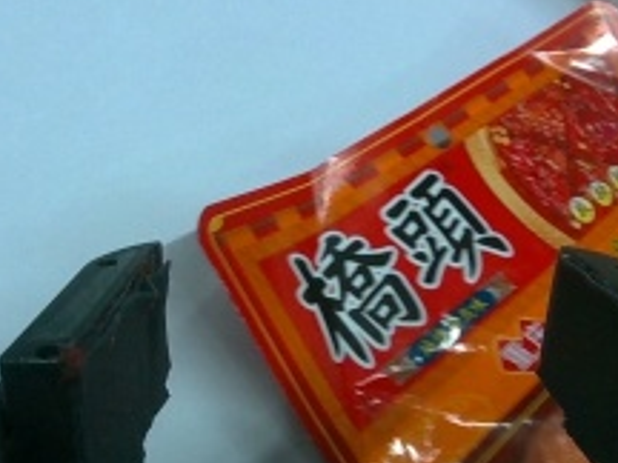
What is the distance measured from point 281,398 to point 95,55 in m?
0.12

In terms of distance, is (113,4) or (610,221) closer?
(610,221)

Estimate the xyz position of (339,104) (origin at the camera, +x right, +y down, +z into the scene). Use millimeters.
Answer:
(10, -42, 209)

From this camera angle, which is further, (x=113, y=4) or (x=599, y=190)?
(x=113, y=4)

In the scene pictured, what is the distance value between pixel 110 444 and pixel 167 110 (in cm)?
13.2

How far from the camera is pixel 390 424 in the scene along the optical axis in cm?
13.8

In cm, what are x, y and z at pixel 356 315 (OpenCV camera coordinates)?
(1.1, 2.0, 14.9)

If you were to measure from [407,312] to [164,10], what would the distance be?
5.35 inches

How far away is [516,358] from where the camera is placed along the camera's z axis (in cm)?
15.1

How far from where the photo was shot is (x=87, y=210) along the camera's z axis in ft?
0.54

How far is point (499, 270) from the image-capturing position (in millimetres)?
166

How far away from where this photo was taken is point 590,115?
0.21 m

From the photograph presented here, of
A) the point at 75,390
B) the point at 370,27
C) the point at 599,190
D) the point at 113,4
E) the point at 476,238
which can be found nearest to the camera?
the point at 75,390

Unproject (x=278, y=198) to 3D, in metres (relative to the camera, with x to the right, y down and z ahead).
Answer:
(-0.008, -0.008, 0.157)

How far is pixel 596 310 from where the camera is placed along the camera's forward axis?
8.7 cm

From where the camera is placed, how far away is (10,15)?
0.20 meters

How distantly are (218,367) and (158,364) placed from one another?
2.16 inches

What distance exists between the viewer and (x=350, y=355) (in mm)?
144

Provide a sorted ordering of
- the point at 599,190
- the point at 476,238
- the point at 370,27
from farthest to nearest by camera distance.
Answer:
1. the point at 370,27
2. the point at 599,190
3. the point at 476,238

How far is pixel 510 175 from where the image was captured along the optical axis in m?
0.18

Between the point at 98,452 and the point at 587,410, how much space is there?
0.07 m

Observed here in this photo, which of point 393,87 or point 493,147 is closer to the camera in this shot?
point 493,147

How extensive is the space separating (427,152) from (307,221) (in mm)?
46
